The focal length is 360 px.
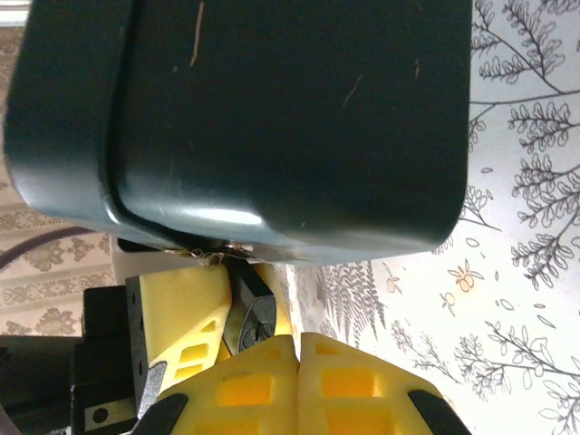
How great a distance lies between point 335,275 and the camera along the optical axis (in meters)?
0.293

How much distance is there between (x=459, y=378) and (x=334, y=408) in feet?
0.374

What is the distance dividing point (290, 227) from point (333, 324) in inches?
10.82

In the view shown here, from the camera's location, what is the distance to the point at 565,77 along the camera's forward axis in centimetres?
8.7

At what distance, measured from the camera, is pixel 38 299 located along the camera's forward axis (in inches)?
26.77

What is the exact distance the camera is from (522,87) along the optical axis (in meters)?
0.099

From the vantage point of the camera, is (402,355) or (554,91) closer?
(554,91)

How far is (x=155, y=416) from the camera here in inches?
2.27

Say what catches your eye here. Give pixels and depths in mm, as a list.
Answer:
- tiny dark-bodied padlock (251,311): 114 mm

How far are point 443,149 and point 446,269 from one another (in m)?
0.097

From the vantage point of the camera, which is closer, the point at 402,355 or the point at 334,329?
the point at 402,355

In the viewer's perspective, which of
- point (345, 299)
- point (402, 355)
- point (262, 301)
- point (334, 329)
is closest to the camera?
point (262, 301)

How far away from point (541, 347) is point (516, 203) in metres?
0.044

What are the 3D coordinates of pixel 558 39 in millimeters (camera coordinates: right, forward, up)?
(66, 87, 44)

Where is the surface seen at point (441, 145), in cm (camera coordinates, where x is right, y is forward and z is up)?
(2.6, 6.2, 1.3)

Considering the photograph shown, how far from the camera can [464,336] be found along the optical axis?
14.1 centimetres

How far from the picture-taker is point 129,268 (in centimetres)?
19.2

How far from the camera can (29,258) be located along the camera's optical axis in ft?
2.222
